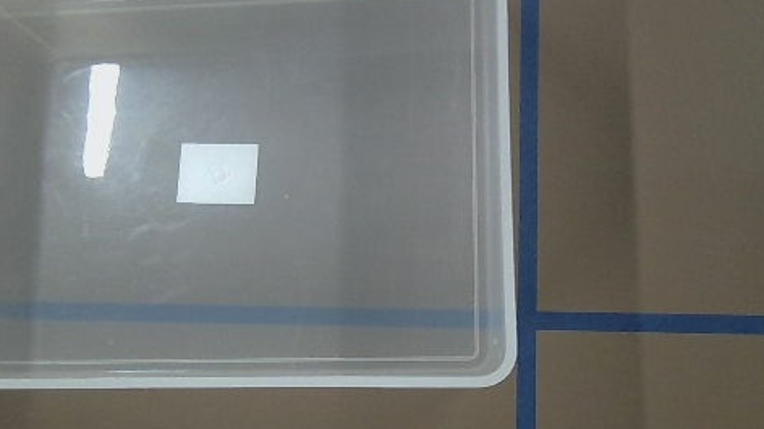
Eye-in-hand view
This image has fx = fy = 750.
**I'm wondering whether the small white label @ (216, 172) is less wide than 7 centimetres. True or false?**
True

